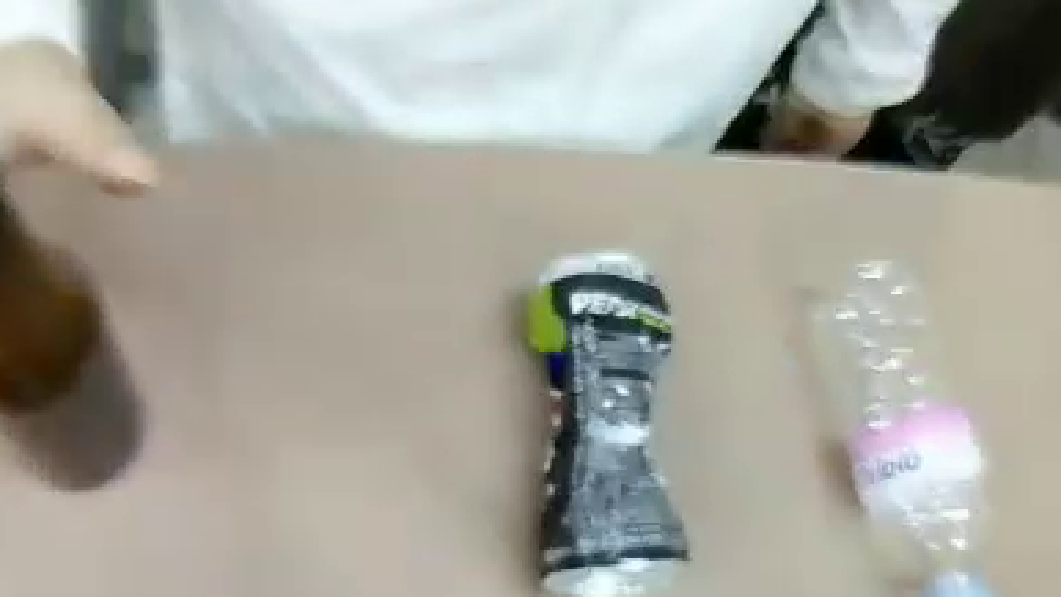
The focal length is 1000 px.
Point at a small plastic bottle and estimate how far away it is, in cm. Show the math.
Pixel: (911, 438)
Opposite edges: (853, 471), (970, 432)
Apparent span = sqrt((970 - 853)**2 + (471 - 432)**2) = 123 px
True span ~ 5.5 cm
Depth = focal length * true span / apparent span = 1000 * 5.5 / 123 = 44.7 cm
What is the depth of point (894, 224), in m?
0.514
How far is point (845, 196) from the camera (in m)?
0.509
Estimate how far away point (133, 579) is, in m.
0.346
